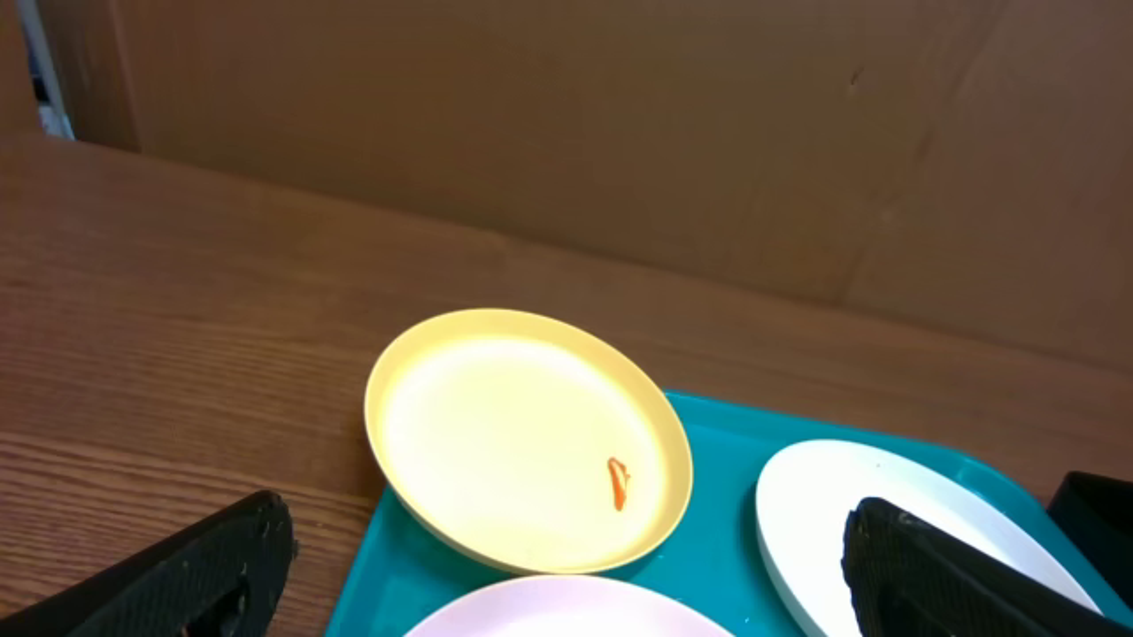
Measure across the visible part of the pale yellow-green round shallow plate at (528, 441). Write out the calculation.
Actual span ≈ 17.8 cm
Edges: (370, 441), (685, 441)
Span in pixels = 685 - 370 = 315 px
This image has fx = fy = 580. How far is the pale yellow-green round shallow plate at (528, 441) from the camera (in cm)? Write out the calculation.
Depth = focal length × actual span / span in pixels = 580 × 17.8 / 315 = 32.8 cm
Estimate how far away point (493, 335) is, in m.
0.375
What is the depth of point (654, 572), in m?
0.288
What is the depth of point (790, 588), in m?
0.278
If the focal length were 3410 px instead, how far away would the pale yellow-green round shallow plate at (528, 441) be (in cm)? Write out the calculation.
Depth = focal length × actual span / span in pixels = 3410 × 17.8 / 315 = 192.7 cm
